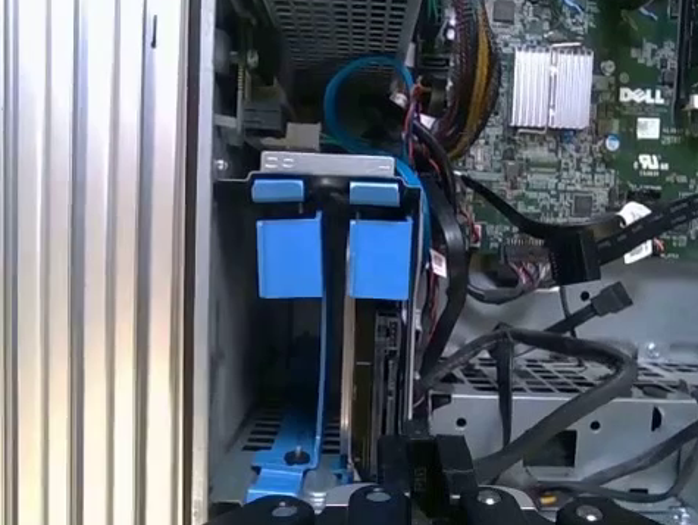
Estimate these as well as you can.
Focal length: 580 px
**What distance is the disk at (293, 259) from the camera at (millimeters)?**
About 193 mm

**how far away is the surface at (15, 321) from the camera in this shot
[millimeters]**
About 350 mm

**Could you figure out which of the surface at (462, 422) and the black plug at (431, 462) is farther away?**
The surface at (462, 422)

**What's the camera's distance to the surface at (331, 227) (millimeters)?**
About 204 mm

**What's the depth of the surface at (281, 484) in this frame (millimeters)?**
About 203 mm

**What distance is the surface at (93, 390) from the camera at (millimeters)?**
About 352 mm

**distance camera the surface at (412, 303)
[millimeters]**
About 202 mm

